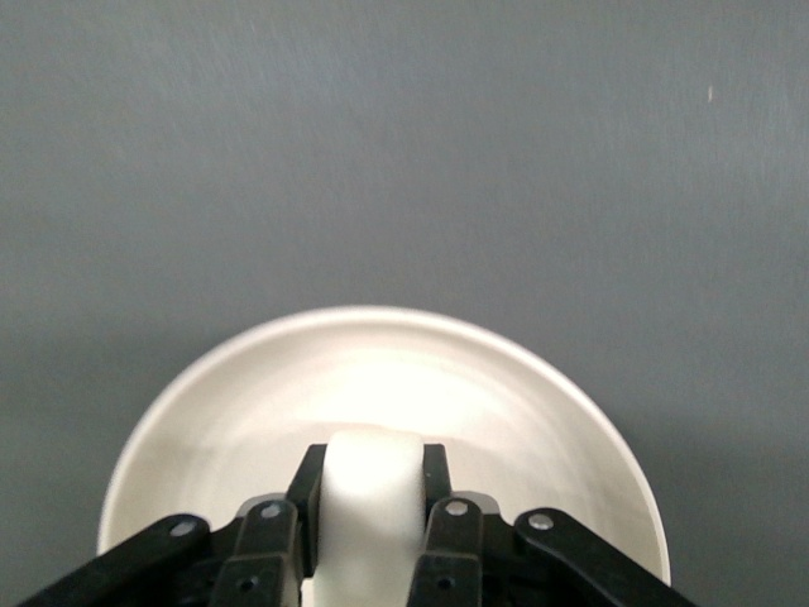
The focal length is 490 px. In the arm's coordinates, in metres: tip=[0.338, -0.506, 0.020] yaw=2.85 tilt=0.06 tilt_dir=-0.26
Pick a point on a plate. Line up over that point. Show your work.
Plate: at (223, 439)
Going straight down, the gripper lands at: (377, 494)
Error right in the picture ≈ -0.060 m
Error up in the picture ≈ 0.012 m
Picture right, in the arm's axes = (cos(yaw), sin(yaw)) = (cos(2.85), sin(2.85)) = (-0.958, 0.287)
Picture up, in the arm's axes = (-sin(yaw), cos(yaw)) = (-0.287, -0.958)
Move = error right × picture right + error up × picture up = -0.060 × (-0.958, 0.287) + 0.012 × (-0.287, -0.958) = (0.054, -0.029) m
New position = tip + move = (0.338, -0.506) + (0.054, -0.029) = (0.392, -0.535) m
Distance to move = √(0.054² + (-0.029)²) = 0.061 m
Lined up before moving (within 0.02 m)? 0.061 ≥ 0.02, so no
